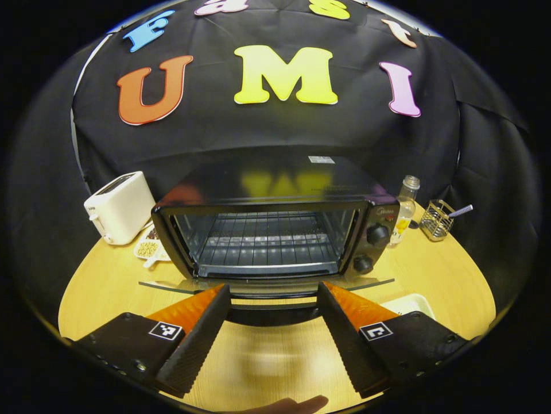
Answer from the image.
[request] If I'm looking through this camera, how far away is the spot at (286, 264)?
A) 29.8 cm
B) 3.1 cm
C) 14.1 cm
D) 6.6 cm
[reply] A
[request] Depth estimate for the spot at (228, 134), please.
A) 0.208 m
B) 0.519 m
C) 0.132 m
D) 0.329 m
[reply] B
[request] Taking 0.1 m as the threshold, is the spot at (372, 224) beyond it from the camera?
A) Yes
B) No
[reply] A
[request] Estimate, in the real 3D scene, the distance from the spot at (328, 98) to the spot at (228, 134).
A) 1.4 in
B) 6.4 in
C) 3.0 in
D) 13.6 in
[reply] D
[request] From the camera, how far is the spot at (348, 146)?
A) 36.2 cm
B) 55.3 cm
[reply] B
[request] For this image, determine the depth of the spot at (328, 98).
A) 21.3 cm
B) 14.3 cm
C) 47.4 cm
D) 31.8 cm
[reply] C
